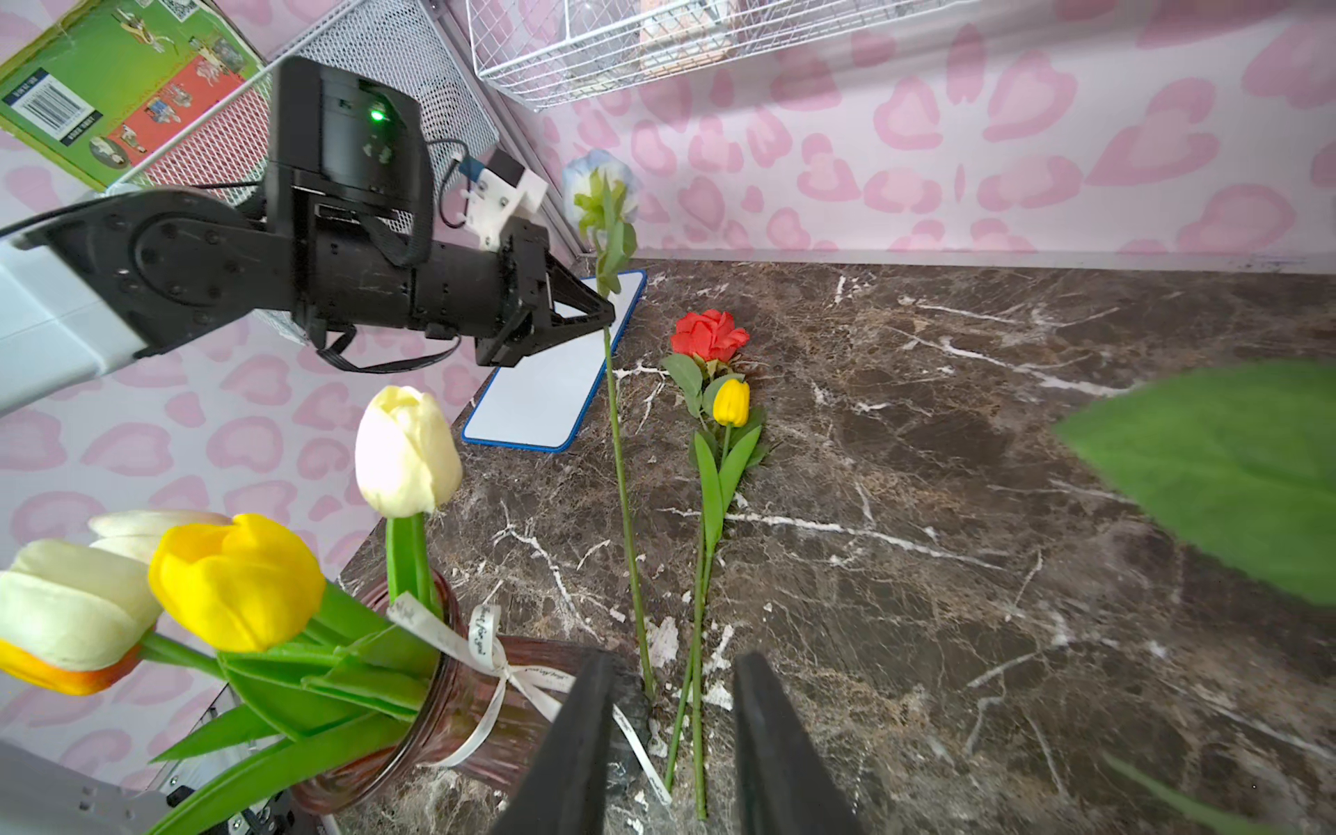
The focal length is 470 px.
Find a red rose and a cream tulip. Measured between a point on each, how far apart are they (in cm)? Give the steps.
Red rose: at (707, 337), depth ~ 49.8 cm
Cream tulip: at (406, 459), depth ~ 16.6 cm
Offset in the image plane ~ 16.7 cm
Depth offset = 49.8 - 16.6 = 33.2 cm
Straight-line distance = sqrt(offset in the image plane**2 + depth offset**2) = sqrt(16.7**2 + 33.2**2) = 37.2 cm
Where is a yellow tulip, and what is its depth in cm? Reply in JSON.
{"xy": [234, 578], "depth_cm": 13.0}
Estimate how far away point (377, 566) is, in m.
0.607
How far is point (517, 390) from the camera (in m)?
0.678
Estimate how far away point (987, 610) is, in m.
0.311
